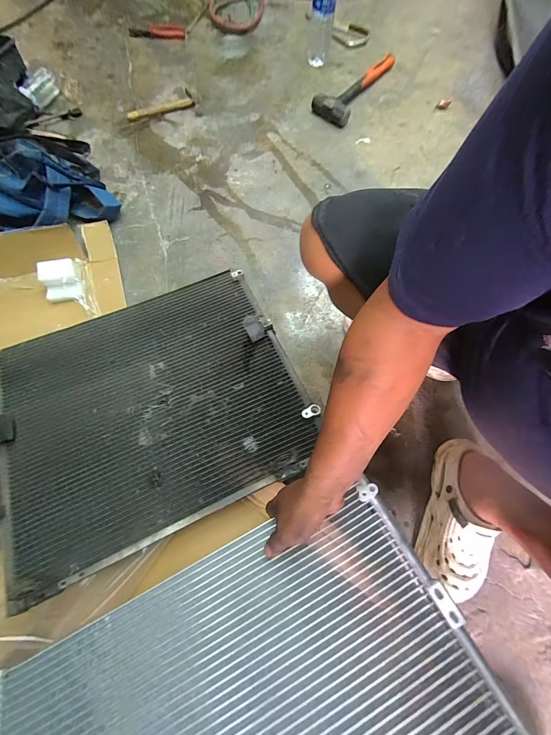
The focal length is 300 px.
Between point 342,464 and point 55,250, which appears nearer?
point 342,464

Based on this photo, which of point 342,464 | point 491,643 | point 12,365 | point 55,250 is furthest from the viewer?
point 55,250

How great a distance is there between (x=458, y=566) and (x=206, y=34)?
1.753 m

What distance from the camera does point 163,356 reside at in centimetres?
69.2

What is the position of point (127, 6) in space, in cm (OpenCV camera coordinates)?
(-54.4, -133.1, 109.6)

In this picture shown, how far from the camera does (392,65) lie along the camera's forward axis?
1.036 meters

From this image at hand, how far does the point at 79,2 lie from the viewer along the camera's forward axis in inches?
44.07

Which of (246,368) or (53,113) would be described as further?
(53,113)

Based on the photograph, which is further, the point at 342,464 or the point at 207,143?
the point at 207,143

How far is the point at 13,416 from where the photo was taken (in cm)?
62.5

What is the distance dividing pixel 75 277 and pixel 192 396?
0.434m

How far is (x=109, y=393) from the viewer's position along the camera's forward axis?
65.5 centimetres

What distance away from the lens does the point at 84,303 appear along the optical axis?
748mm

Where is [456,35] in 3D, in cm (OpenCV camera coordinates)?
(68.9, -126.3, 113.1)

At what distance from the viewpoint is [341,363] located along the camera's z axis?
33.4 cm

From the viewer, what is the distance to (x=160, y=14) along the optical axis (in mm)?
1093

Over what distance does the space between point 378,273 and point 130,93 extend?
3.885 ft

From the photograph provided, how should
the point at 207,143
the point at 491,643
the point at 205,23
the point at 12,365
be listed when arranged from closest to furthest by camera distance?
the point at 491,643, the point at 12,365, the point at 207,143, the point at 205,23

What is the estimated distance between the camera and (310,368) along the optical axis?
0.728 m

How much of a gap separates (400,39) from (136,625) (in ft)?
6.111

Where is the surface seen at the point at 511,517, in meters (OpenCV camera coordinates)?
(0.409, 0.260, 0.516)

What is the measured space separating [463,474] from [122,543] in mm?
648

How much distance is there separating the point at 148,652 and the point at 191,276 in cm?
75.8
